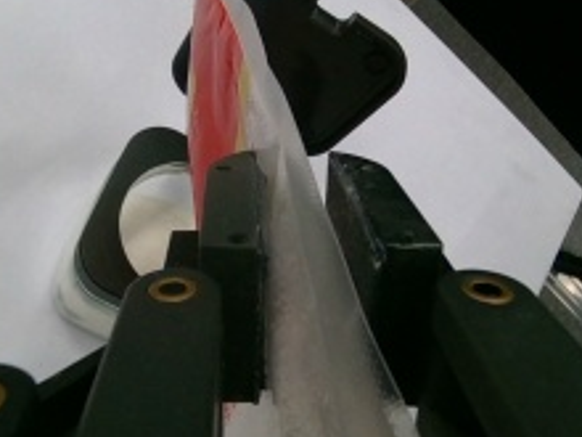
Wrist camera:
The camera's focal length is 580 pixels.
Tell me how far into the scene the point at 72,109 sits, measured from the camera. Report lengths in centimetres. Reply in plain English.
The camera is 29.9 cm from the point at 72,109.
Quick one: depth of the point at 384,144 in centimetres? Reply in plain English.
The camera is 39.6 cm from the point at 384,144.
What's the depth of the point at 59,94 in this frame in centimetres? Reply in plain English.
Looks like 29.8 cm.
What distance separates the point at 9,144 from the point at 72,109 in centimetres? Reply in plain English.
About 3.9 cm.
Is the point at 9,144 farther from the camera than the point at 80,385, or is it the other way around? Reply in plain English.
That's the point at 9,144.
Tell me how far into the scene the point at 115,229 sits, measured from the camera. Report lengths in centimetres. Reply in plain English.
The depth is 20.9 cm.
